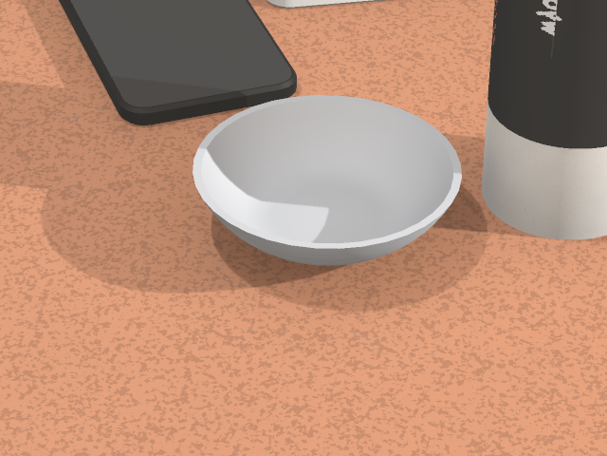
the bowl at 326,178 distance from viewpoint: 868 millimeters
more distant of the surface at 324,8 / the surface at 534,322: the surface at 324,8
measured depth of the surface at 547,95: 812 millimeters
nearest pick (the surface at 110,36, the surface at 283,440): the surface at 283,440
